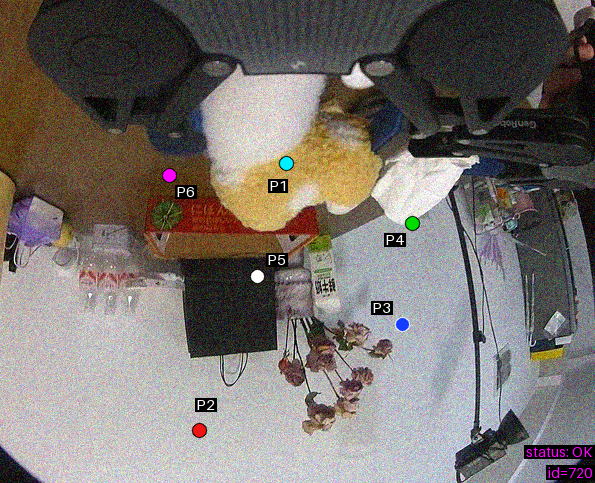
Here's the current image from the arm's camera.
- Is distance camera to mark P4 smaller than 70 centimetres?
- no
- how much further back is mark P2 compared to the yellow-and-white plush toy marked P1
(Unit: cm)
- ~47.8 centimetres
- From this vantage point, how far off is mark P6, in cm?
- ~39.4 centimetres
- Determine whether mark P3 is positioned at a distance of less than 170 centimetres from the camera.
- yes
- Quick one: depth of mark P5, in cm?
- ~74.1 centimetres
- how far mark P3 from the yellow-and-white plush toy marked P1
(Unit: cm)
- ~118.3 centimetres
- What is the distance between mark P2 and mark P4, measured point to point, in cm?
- ~128.1 centimetres
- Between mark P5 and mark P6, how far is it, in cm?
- ~42.7 centimetres
